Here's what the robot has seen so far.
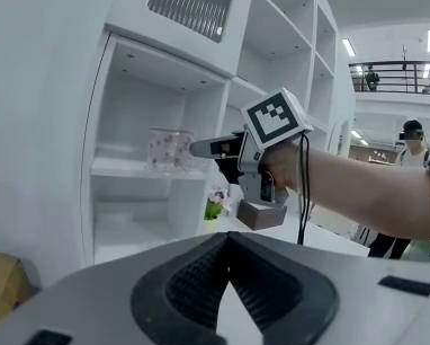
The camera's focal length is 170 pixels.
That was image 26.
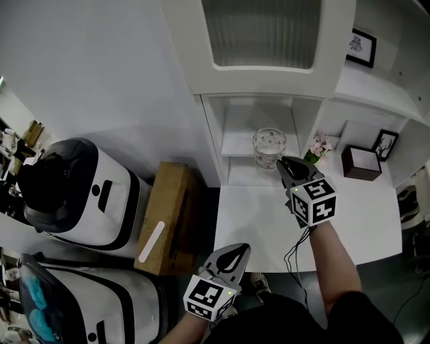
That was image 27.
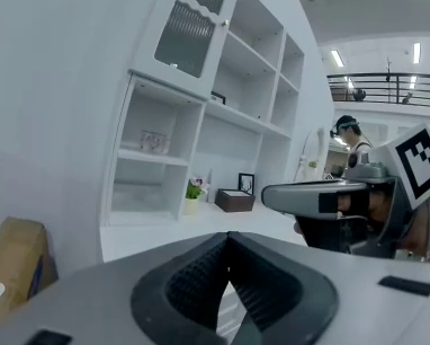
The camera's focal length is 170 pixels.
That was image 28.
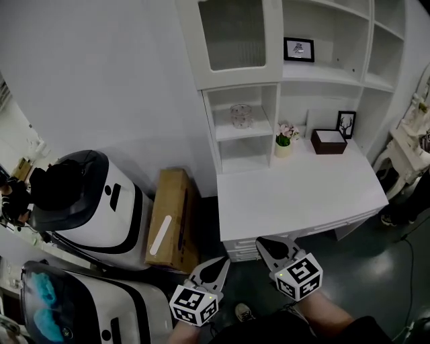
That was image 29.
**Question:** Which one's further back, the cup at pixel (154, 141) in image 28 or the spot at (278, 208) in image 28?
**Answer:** cup at pixel (154, 141) in image 28

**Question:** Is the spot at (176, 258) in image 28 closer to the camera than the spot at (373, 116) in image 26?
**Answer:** Yes

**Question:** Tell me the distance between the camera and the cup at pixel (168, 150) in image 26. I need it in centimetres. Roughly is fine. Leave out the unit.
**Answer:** 30

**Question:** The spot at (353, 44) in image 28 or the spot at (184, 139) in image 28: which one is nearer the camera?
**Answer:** spot at (184, 139) in image 28

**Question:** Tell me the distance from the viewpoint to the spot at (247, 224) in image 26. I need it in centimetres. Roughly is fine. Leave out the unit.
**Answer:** 75

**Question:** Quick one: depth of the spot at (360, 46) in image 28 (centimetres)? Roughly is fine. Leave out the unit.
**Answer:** 316

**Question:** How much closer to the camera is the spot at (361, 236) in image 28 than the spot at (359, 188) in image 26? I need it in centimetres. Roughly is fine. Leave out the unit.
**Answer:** 3

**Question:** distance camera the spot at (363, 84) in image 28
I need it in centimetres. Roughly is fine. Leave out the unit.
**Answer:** 337

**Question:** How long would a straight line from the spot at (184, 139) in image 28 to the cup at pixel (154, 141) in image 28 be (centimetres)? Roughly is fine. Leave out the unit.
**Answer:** 14

